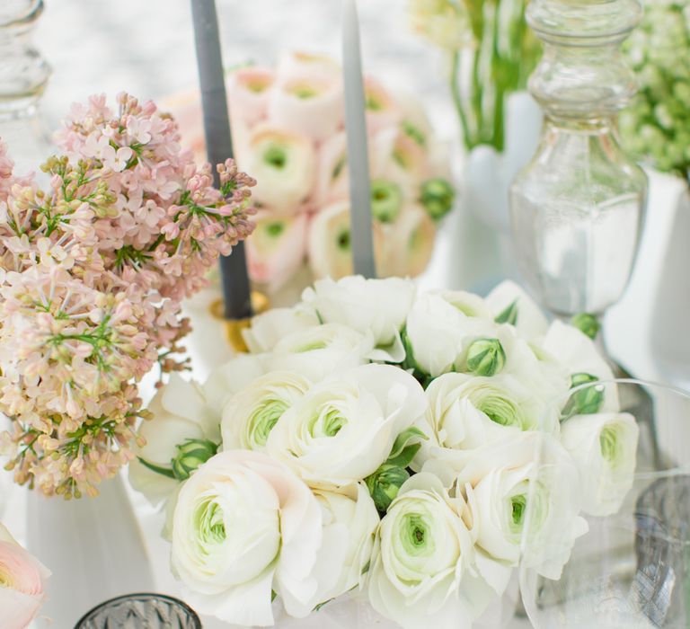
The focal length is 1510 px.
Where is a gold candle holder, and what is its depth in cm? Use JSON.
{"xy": [239, 323], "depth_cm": 96.6}
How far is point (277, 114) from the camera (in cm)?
106.4
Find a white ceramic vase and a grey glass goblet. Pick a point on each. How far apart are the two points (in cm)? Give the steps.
White ceramic vase: pixel (674, 297), depth ≈ 107.7 cm
Grey glass goblet: pixel (141, 614), depth ≈ 79.1 cm
Gap in the image plane ≈ 38.1 cm
Depth gap = 107.7 − 79.1 = 28.6 cm
Straight-line distance = √(gap in the image plane² + depth gap²) = √(38.1² + 28.6²) = 47.6 cm
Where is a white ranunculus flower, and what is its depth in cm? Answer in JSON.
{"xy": [246, 538], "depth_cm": 73.1}
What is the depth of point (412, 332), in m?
0.803
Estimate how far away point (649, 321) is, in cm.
111.2
